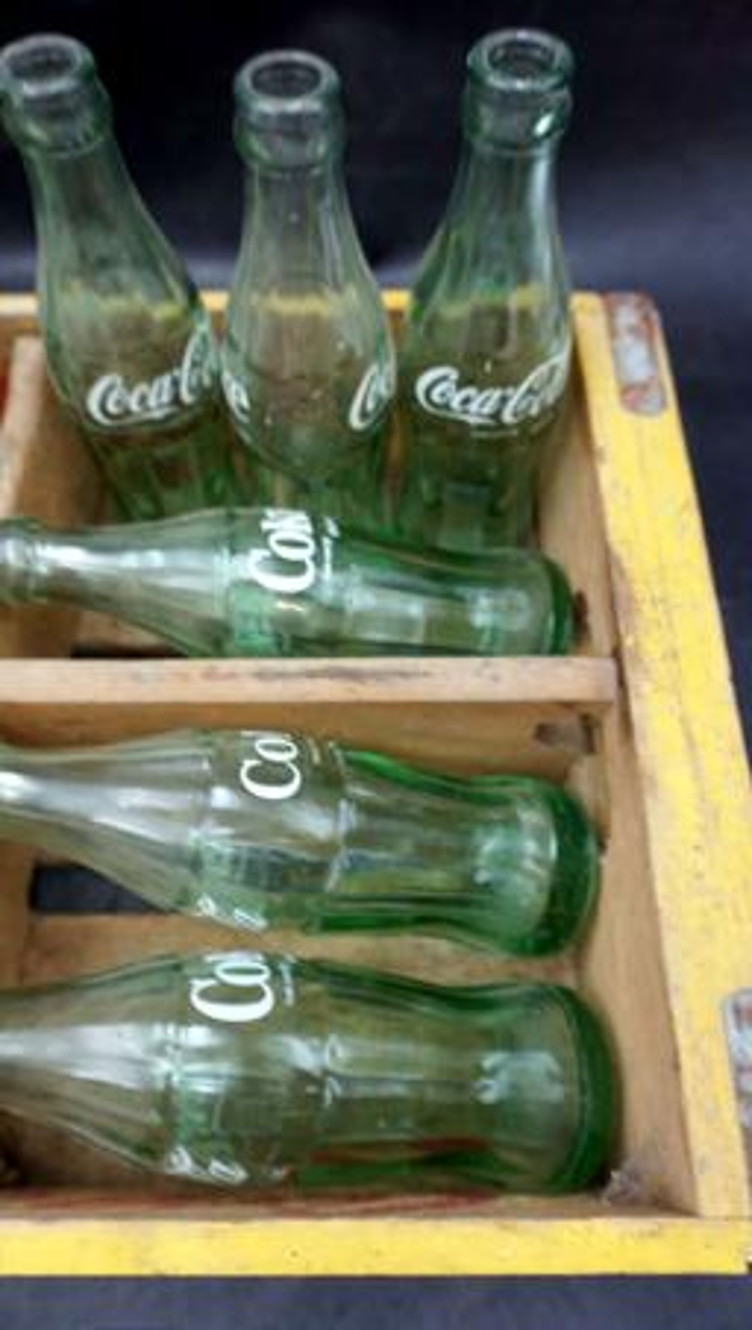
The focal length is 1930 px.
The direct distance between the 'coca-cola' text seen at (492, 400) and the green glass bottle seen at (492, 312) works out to 2.9cm.
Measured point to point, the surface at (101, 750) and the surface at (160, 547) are 7.1cm apart.
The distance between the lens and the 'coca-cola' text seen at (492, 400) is 64.5cm.
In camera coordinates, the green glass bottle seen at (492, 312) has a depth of 63.8cm.
